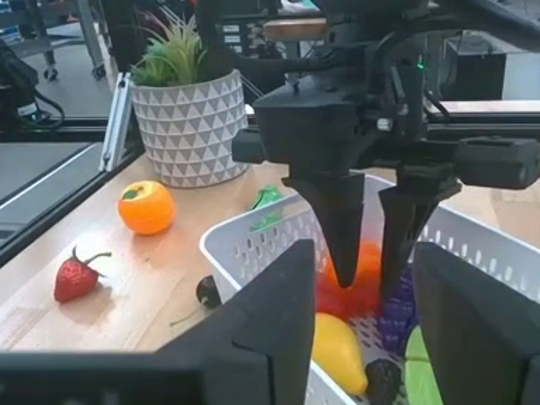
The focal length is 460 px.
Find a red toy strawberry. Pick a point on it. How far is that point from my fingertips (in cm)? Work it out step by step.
Where the fingertips would meet: pixel (364, 274), depth ≈ 10.9 cm
Red toy strawberry: pixel (76, 276), depth ≈ 37.5 cm
Ahead = object depth - fingertip depth = 37.5 - 10.9 = 26.6 cm
Right of the fingertips ≈ -21.3 cm
Down from the fingertips ≈ 4.8 cm
Distance = √(ahead² + right² + down²) = √(26.6² + (-21.3)² + 4.8²) = 34.4 cm
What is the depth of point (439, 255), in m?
0.098
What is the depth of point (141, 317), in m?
0.361
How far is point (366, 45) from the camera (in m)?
0.236
